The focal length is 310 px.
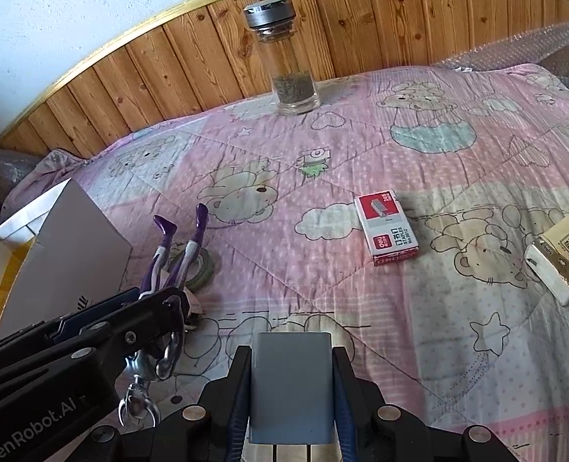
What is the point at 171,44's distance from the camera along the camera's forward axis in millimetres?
476

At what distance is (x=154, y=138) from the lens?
1.866 feet

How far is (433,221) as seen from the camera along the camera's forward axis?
0.244 m

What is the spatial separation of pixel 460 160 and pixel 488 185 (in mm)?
47

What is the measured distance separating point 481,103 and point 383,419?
1.546 ft

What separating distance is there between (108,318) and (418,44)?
0.607 m

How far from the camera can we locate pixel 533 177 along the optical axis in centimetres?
24.5

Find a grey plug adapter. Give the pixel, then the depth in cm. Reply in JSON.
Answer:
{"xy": [291, 387], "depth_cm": 9.4}

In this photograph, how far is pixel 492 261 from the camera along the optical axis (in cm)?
20.1

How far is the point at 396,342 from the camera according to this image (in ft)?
0.606

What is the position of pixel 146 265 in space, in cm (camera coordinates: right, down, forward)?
(-15.2, 3.4, 31.2)

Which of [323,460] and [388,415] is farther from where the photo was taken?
[323,460]

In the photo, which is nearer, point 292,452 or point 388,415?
point 388,415

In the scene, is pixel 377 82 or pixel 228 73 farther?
pixel 228 73

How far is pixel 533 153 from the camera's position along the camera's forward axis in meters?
0.268

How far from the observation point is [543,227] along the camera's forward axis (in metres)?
0.204

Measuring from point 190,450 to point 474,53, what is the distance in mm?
670

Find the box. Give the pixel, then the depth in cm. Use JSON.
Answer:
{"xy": [71, 247], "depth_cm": 24.2}

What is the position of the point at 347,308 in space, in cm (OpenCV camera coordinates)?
(4.5, 5.6, 21.4)
